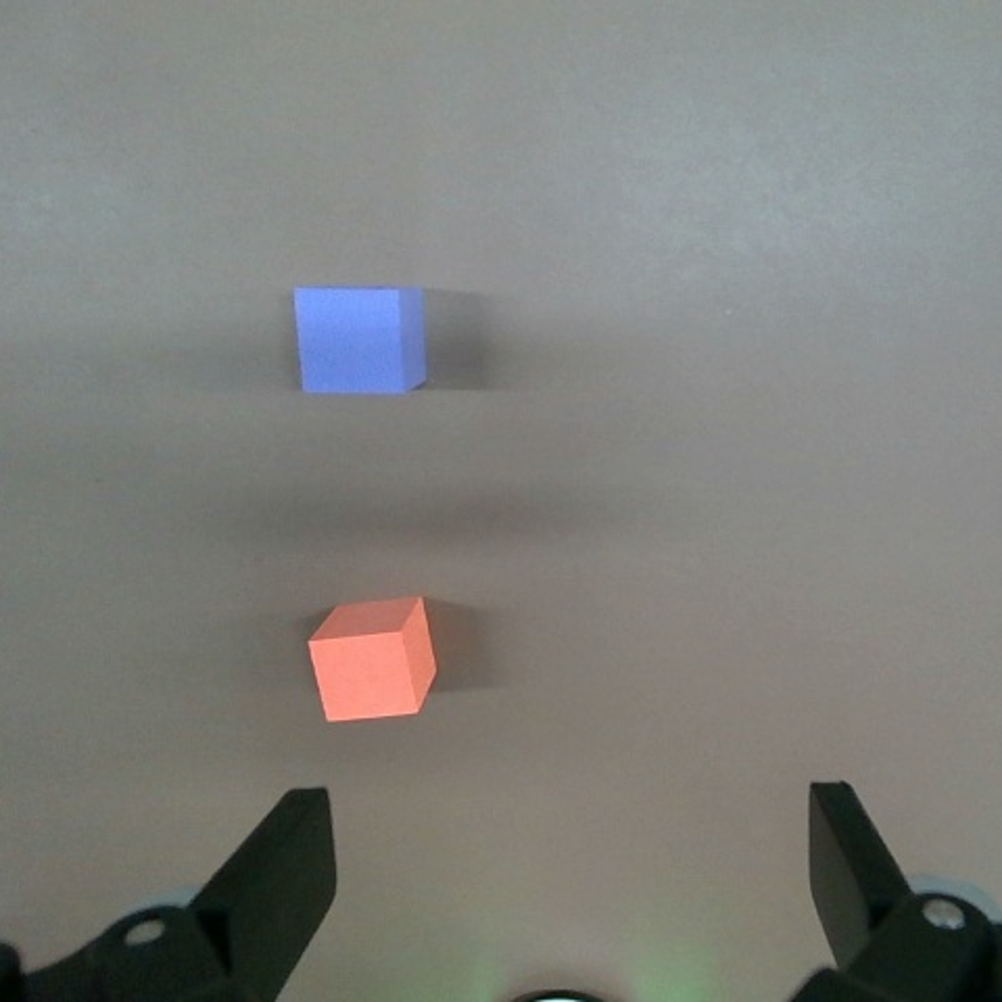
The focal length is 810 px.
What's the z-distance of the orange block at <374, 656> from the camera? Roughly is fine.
approx. 52 cm

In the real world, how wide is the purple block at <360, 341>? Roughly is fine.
approx. 8 cm

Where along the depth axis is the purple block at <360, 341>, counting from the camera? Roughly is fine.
approx. 46 cm

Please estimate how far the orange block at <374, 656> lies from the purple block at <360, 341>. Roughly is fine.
approx. 20 cm

